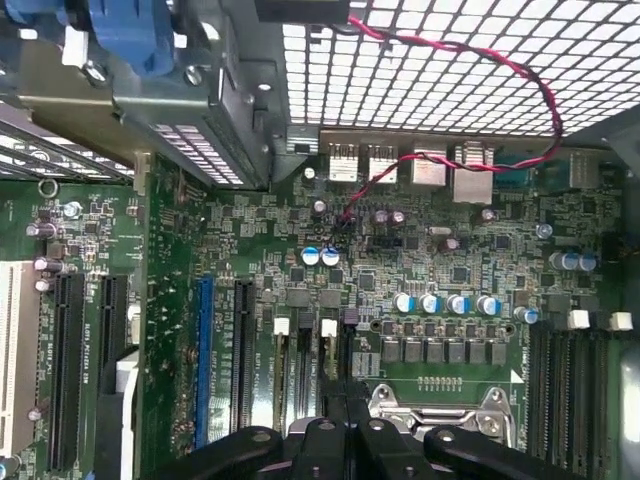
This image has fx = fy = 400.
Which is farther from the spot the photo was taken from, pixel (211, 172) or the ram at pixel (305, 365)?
The ram at pixel (305, 365).
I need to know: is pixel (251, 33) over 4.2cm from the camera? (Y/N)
Y.
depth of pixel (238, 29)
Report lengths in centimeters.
9.1cm.
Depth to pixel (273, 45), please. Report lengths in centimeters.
9.8cm.
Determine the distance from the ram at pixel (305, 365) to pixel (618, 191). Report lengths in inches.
7.1in.
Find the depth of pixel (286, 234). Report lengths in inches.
7.6in.
